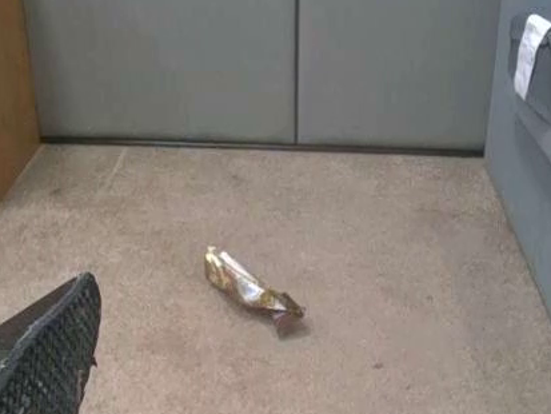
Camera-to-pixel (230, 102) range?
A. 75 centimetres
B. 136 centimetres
B

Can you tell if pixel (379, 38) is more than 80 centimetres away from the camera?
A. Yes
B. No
A

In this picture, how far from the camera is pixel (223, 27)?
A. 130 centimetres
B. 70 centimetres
A

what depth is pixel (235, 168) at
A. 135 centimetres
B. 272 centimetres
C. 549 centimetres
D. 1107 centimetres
A

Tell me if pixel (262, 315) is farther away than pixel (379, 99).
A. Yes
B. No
B

